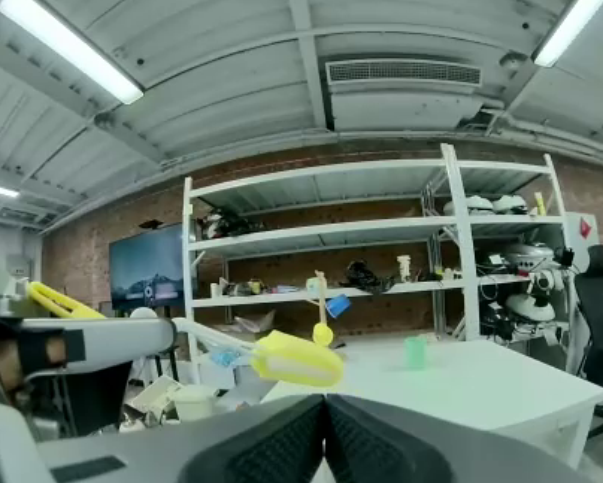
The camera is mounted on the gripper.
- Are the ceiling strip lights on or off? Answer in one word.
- On
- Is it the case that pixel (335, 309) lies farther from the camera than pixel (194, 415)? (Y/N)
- N
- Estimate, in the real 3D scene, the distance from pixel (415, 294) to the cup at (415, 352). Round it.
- about 150 centimeters
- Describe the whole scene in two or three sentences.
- A robot arm with a yellow-covered end reaches toward a white table in a workshop-like room. Behind the table, white metal shelves holding assorted items stand against a brick wall, with a large screen to their left. Bright strip lights and an air-conditioning unit are mounted on the ceiling.
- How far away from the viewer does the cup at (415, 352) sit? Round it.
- about 56 centimeters
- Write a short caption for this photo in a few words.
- Robot arm at a white workshop table
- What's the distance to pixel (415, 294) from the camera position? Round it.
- about 187 centimeters
